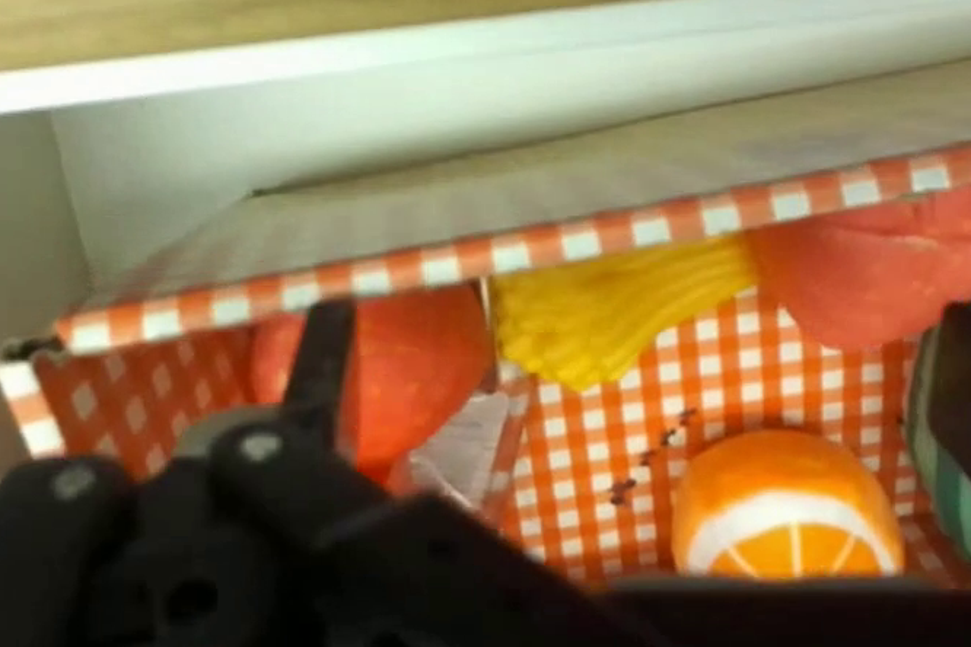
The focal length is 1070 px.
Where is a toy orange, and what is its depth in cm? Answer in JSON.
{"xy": [783, 494], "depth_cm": 26.1}
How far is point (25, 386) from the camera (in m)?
0.163
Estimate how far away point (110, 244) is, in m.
0.272
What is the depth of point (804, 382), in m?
0.285
